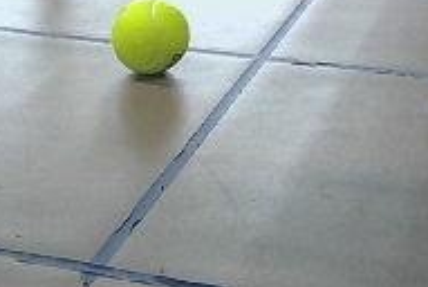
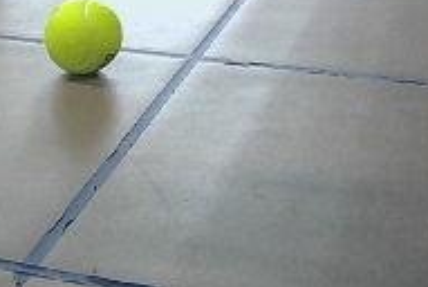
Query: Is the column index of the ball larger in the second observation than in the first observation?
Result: no
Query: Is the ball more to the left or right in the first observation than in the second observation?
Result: right
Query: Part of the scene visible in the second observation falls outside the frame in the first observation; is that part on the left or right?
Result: right
